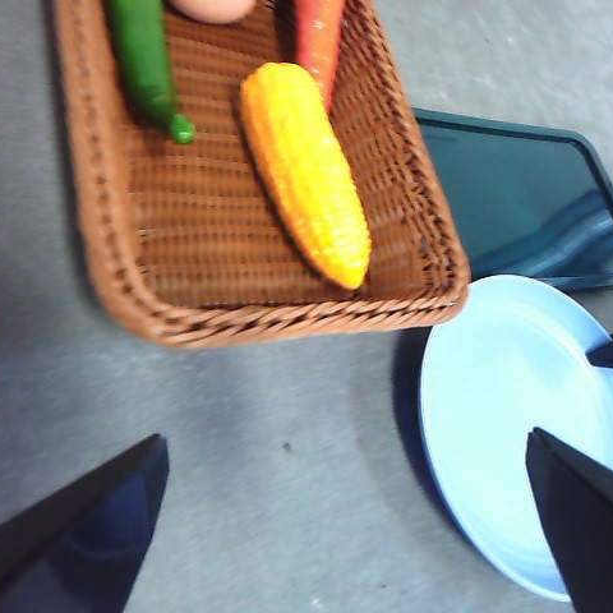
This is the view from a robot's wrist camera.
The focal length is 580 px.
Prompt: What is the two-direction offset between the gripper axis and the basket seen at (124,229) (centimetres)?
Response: left: 9.4, then up: 1.7

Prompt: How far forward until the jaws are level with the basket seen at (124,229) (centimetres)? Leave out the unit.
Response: 13.2

